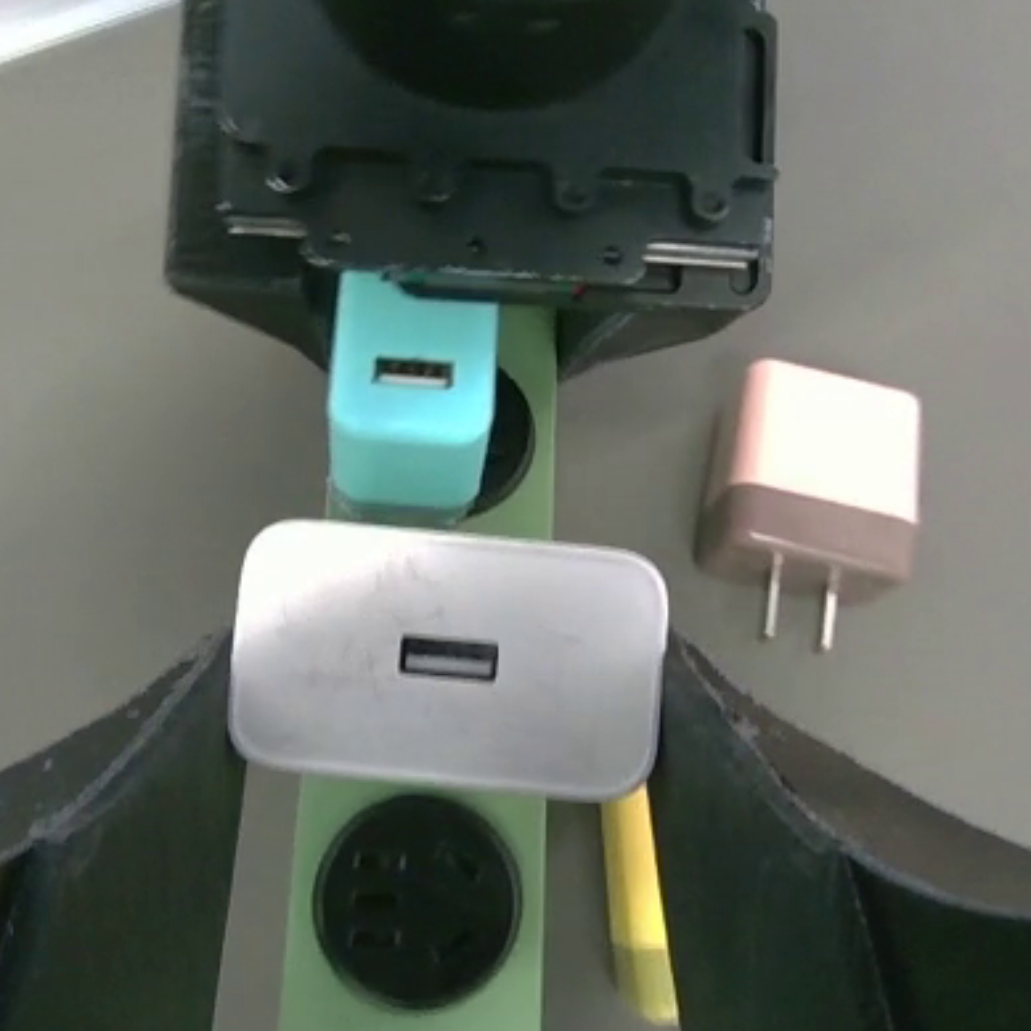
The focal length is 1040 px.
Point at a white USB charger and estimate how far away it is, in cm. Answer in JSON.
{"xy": [446, 661], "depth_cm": 12.7}
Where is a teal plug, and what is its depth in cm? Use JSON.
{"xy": [417, 398], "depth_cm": 16.7}
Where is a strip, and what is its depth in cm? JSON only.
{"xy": [422, 894], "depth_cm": 17.5}
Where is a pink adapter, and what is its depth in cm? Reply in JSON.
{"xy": [814, 475], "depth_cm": 22.0}
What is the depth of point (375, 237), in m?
0.152
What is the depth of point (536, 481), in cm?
21.1
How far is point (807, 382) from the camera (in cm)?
22.9
